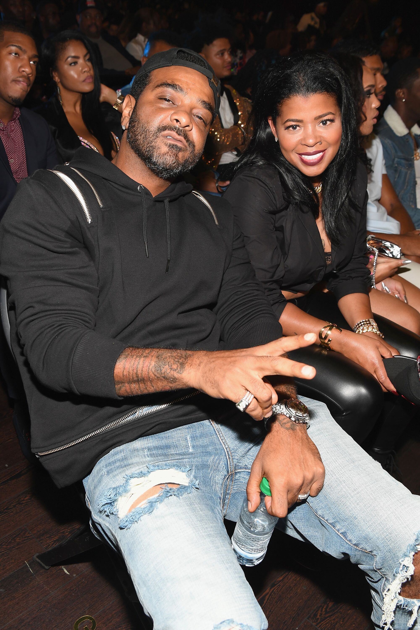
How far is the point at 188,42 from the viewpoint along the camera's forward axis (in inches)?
146

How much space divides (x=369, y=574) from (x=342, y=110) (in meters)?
1.49

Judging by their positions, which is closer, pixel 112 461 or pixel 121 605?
pixel 112 461

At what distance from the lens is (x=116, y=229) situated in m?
1.18

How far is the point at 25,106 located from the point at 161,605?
325 centimetres

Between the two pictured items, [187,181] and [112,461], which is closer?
[112,461]

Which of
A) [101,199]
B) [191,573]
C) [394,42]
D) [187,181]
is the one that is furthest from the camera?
[394,42]

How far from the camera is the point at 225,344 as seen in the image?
4.46 feet

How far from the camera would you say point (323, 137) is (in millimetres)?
1633

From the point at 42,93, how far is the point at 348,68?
2.24 m

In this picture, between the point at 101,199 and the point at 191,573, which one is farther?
the point at 101,199

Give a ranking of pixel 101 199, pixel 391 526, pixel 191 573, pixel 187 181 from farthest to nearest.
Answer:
1. pixel 187 181
2. pixel 101 199
3. pixel 391 526
4. pixel 191 573

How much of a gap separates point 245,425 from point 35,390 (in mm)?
551

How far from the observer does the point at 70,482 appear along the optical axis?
3.53 ft

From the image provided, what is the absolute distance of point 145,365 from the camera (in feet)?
3.18

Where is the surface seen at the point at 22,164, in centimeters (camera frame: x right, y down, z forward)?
(-100, -81, 247)

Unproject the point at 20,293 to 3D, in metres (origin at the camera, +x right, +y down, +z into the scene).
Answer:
(-0.42, -0.05, 1.03)

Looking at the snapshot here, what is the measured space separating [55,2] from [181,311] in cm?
519

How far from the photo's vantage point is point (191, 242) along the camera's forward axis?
51.0 inches

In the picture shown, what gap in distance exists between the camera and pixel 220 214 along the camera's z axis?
1428 millimetres

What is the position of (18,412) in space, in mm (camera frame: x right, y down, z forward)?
(-625, 319, 1511)

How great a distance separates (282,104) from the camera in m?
1.64

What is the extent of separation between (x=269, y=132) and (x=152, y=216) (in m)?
0.73
